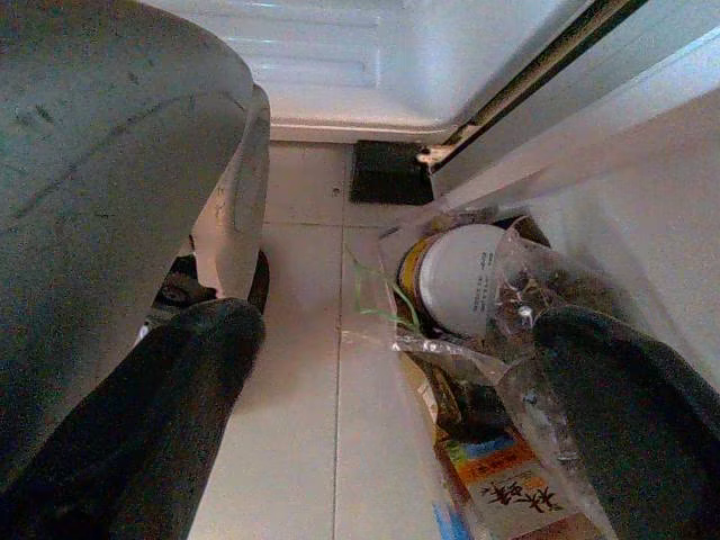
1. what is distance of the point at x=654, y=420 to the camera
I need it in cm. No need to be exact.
Around 7 cm.
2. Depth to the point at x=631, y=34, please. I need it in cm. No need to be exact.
Looks like 17 cm.
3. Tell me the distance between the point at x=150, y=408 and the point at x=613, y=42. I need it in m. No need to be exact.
~0.21 m
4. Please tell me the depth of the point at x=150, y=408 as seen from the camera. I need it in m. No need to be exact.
I'd say 0.06 m.
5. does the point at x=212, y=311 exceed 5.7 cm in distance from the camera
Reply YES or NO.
YES
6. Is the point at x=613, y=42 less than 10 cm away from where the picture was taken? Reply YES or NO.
NO
